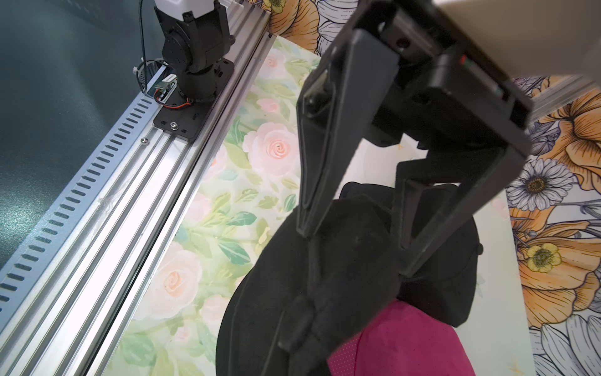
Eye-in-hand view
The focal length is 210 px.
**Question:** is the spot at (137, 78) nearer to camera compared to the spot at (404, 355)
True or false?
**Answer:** False

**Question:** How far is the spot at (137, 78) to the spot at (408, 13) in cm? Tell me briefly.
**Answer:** I get 45.4 cm.

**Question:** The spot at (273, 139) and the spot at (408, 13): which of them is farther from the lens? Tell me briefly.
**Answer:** The spot at (273, 139) is more distant.

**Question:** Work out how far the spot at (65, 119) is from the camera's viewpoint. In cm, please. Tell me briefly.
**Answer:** Close to 32.6 cm.

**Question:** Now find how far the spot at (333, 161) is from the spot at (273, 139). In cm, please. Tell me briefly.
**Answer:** It comes to 34.2 cm.

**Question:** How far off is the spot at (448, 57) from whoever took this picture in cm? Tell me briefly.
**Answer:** Estimated at 8.2 cm.

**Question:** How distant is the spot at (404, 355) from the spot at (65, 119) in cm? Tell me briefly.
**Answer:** It's about 58.6 cm.

